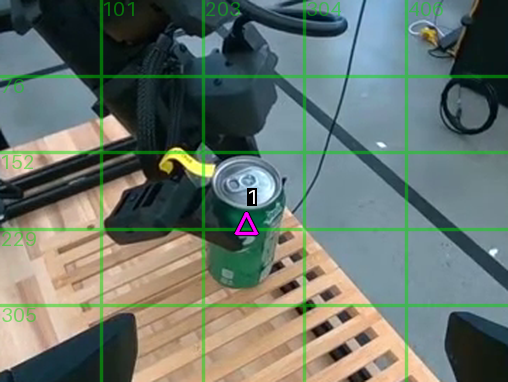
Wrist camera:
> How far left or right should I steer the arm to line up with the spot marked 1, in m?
0.017 m left
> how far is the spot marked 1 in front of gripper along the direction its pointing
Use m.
0.248 m
